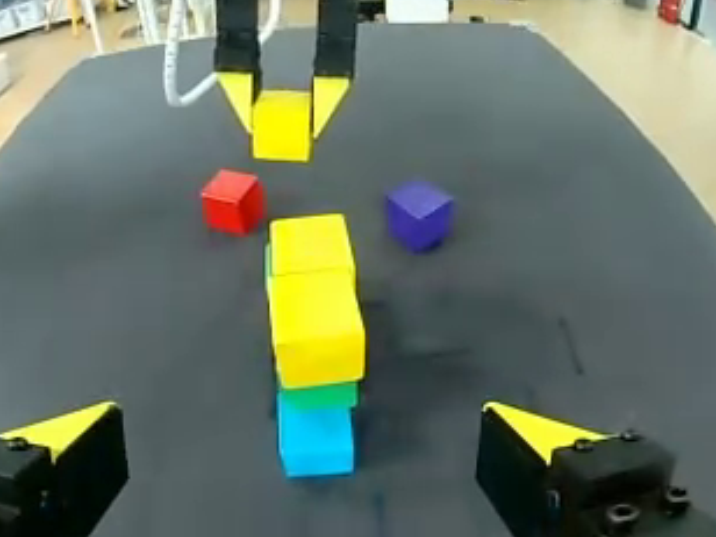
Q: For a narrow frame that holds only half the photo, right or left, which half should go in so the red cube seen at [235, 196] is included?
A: Left.
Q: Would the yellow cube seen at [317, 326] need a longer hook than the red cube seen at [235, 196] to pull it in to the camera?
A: No.
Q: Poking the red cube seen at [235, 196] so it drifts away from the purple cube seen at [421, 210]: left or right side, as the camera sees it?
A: Right.
